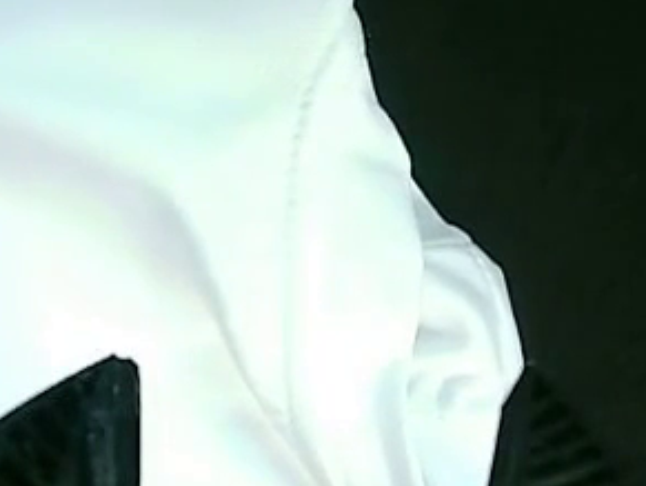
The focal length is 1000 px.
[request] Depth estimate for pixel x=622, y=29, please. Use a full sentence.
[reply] The range from the camera to pixel x=622, y=29 is 23.1 cm.
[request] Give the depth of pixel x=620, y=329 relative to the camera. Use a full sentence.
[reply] Along the camera's viewing axis, pixel x=620, y=329 is 24.0 cm out.
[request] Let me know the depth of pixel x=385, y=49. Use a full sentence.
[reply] Judging by eye, pixel x=385, y=49 is 22.5 cm from the camera.
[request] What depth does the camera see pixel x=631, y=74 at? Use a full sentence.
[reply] The distance between the camera and pixel x=631, y=74 comes out to 23.3 cm.
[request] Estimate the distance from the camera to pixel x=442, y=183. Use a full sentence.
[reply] Looking through the camera, pixel x=442, y=183 is about 23.0 cm away.
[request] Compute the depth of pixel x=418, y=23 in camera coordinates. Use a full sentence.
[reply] Pixel x=418, y=23 appears at a camera distance of 22.5 cm.
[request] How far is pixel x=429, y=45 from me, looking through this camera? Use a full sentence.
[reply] Pixel x=429, y=45 sits 22.6 cm from the camera.
